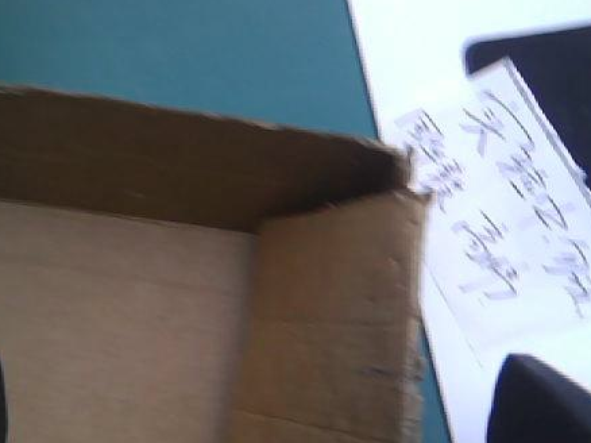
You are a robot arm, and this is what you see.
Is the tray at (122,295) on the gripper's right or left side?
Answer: left
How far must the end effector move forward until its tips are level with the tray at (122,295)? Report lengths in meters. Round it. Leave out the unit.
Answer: 0.18
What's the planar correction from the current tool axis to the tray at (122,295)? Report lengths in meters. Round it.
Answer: left by 0.06, down by 0.07
